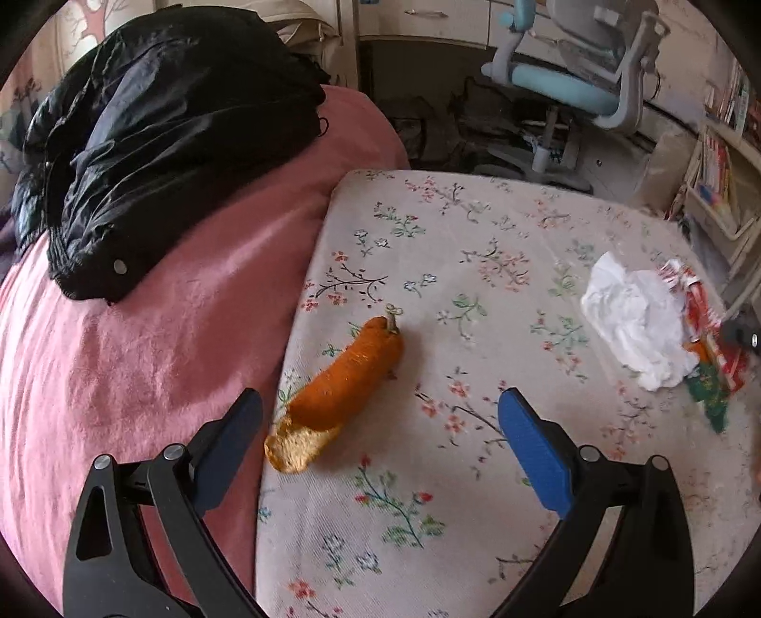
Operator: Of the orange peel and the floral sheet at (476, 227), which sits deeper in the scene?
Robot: floral sheet
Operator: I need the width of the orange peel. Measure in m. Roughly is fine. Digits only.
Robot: 0.03
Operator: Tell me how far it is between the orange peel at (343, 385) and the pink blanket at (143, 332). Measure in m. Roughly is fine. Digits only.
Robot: 0.11
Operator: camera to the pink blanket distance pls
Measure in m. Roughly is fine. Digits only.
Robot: 0.12
